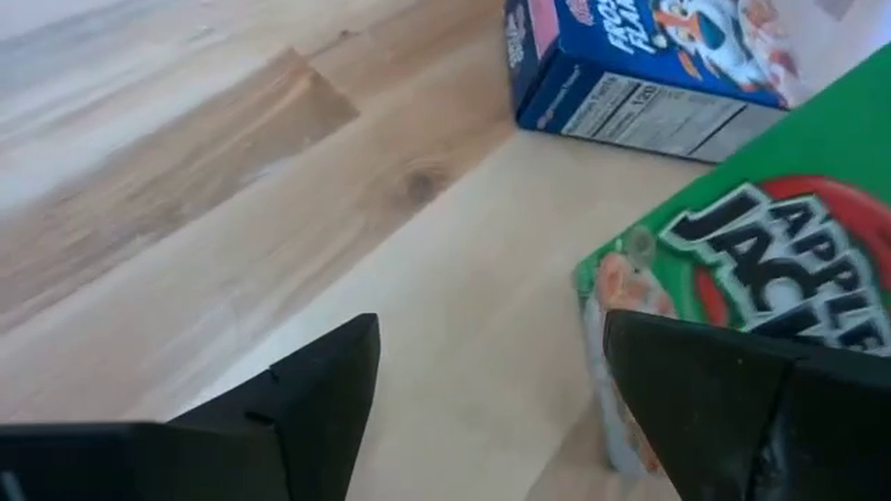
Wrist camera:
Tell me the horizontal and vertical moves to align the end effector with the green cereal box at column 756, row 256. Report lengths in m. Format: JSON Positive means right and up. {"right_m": 0.058, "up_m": 0.021}
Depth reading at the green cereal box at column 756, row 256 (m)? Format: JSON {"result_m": 0.099}
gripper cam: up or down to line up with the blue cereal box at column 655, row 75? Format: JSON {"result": "up"}
